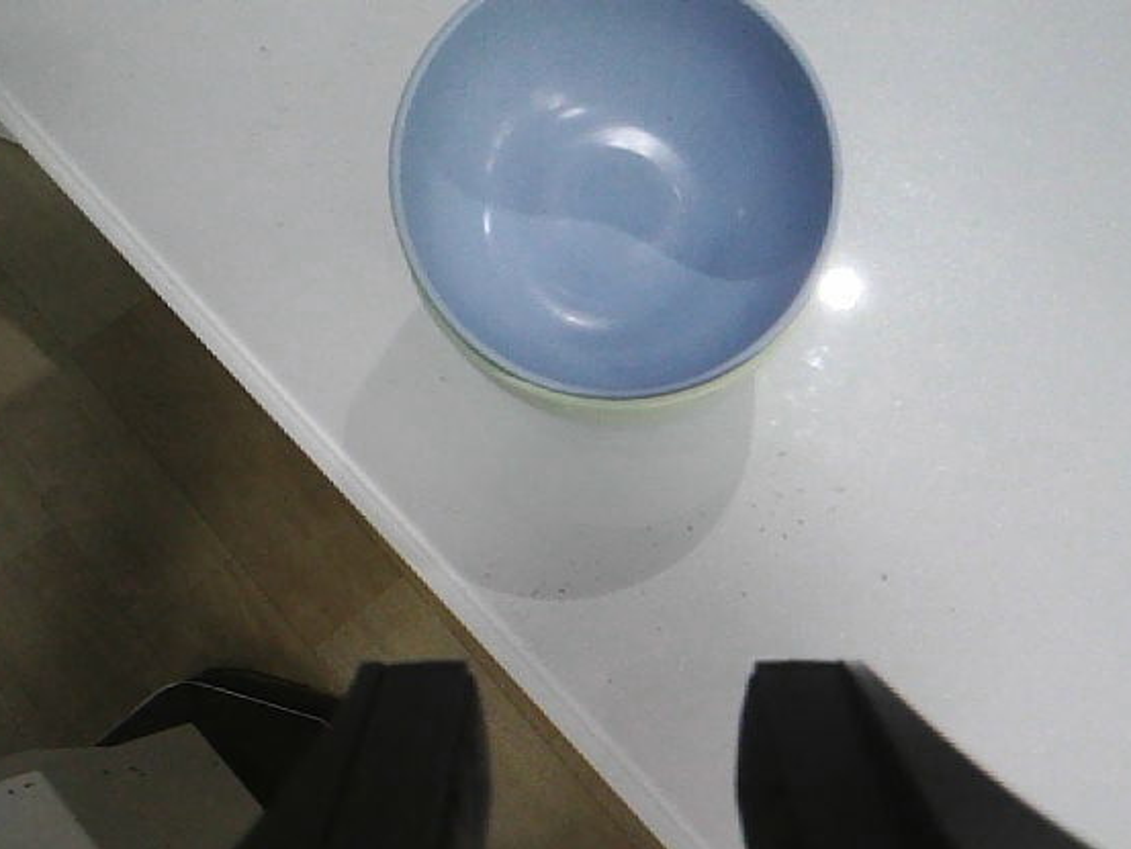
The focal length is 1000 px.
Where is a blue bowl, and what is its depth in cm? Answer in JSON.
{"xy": [610, 164], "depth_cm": 35.7}
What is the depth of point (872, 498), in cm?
34.7
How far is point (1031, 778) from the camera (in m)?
0.32
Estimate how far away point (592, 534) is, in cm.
34.2
